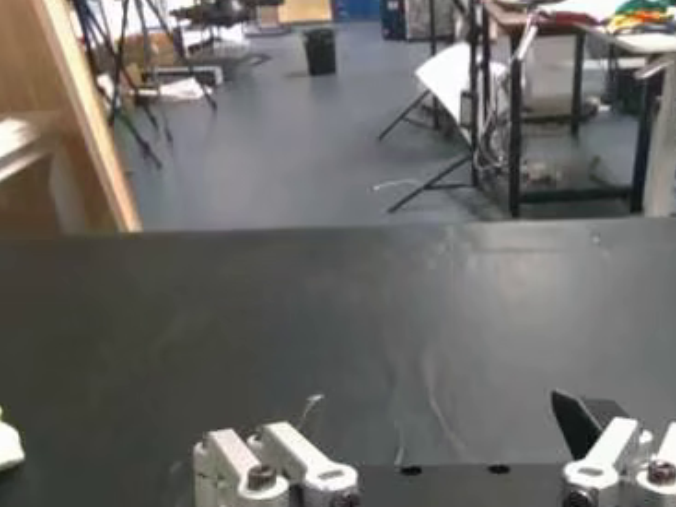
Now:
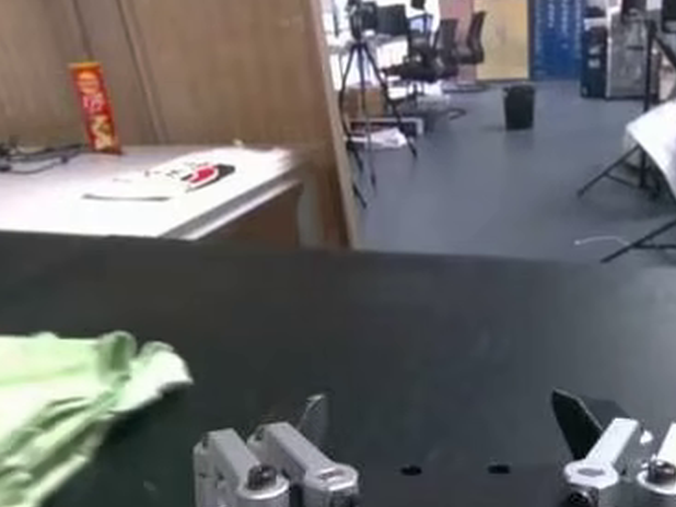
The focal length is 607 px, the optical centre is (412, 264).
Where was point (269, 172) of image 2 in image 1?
[3, 146]
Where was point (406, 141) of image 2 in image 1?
[203, 91]
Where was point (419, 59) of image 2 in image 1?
[212, 1]
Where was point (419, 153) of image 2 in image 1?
[218, 105]
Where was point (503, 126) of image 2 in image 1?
[307, 72]
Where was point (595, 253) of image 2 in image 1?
[392, 197]
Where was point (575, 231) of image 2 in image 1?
[375, 177]
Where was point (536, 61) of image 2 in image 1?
[339, 2]
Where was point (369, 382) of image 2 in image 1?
[53, 377]
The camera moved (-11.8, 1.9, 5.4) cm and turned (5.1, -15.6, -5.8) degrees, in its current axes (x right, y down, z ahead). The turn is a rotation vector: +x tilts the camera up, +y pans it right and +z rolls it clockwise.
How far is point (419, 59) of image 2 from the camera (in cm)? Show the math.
Match in image 1: (212, 1)
Lens distortion: small
With the camera's turn undone = (212, 1) rotated by (-5.1, 15.6, 5.8) degrees = (410, 64)
Disparity in x = 410 - 419 = -9 px, too small to triangulate
Depth ≈ 643.6 cm
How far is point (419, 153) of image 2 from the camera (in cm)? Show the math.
Match in image 1: (218, 105)
Lens distortion: small
With the camera's turn undone = (218, 105) rotated by (-5.1, 15.6, 5.8) degrees = (404, 158)
Disparity in x = 404 - 419 = -15 px
Pixels from centre = 404 - 412 = -8 px
Depth = (focal length * move right - pixels from centre * move ahead) / disparity = (607 * (-11.8) - (-8) * 5.4) / (-15) = (-7162.6 - (-43.2)) / (-15) = -7119.4 / (-15) = 474.6 cm
